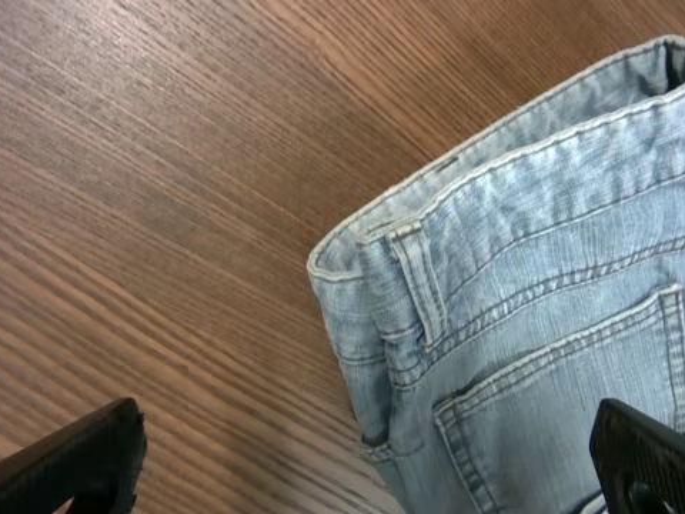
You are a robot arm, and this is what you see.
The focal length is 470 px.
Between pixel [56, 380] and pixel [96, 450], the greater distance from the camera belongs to pixel [56, 380].
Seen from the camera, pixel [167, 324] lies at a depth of 204 mm.
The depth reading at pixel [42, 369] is 199 mm.
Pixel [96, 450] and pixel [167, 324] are 127 mm apart.
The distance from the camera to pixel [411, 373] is 180 mm.
